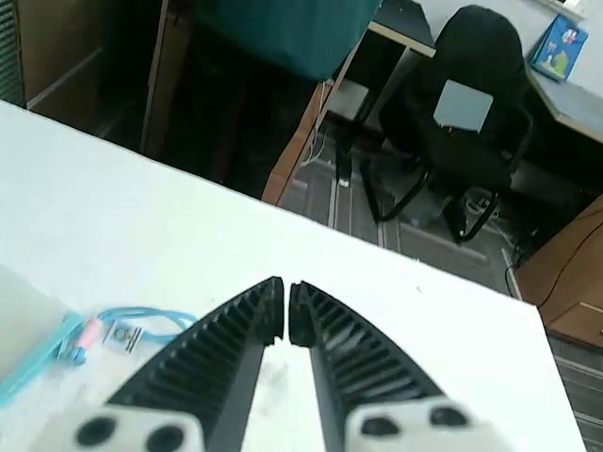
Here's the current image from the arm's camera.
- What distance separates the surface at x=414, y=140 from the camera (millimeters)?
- about 2211 millimeters
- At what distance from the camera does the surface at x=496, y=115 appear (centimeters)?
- about 235 centimeters
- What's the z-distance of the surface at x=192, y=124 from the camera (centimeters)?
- about 130 centimeters
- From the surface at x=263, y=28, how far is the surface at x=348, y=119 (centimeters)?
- about 177 centimeters
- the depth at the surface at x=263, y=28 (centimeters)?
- about 102 centimeters
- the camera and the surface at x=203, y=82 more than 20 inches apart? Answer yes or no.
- yes
